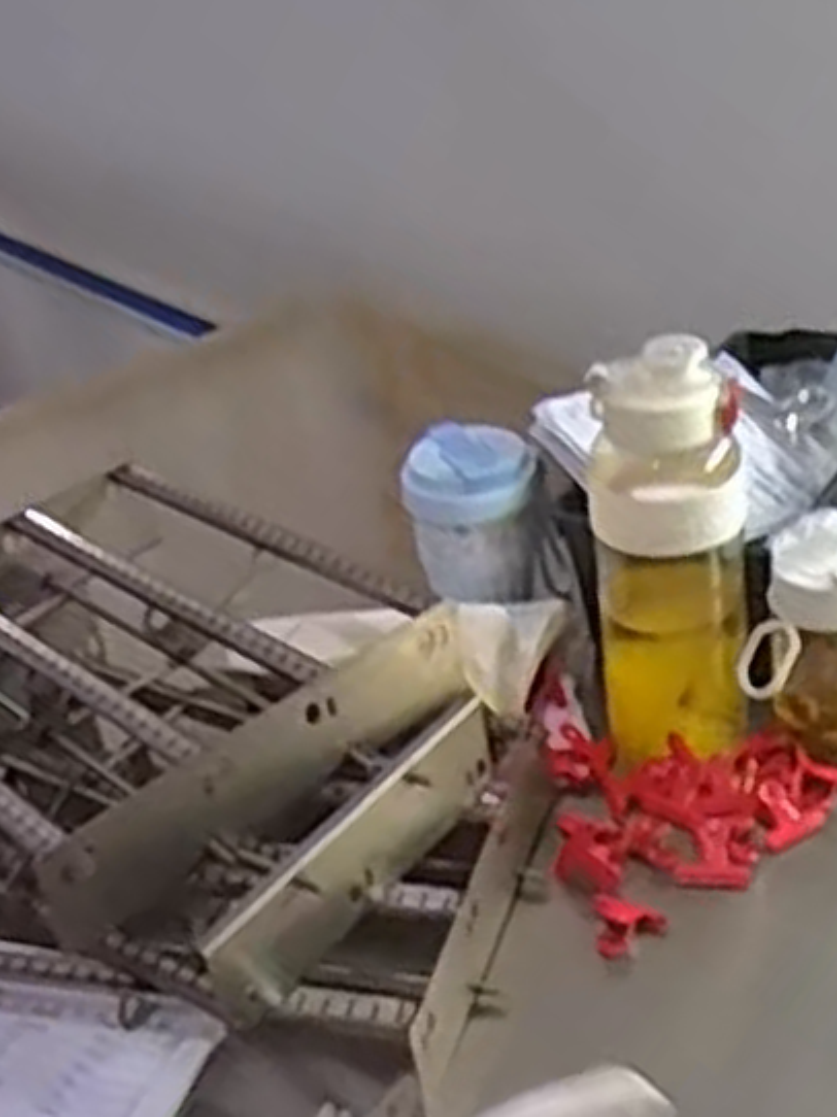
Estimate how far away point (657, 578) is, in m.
0.844
